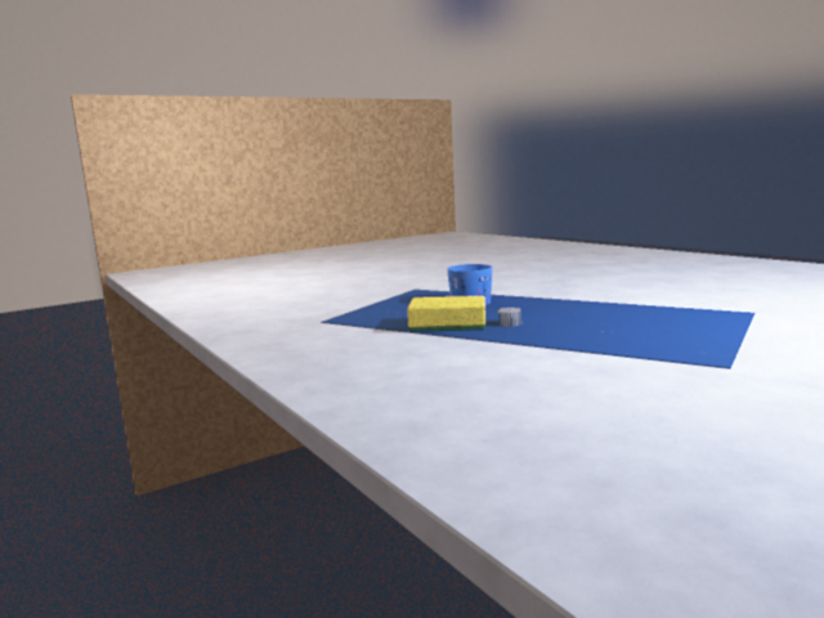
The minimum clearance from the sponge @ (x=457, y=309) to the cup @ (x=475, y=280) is 7.2 cm.
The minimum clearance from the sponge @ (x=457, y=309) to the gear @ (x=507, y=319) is 1.9 cm.
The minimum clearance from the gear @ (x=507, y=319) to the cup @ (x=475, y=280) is 10.6 cm.
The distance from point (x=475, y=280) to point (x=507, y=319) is 13.7 cm.
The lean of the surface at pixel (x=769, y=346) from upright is 90°.
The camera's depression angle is 13°.
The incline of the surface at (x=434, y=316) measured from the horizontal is 89°.
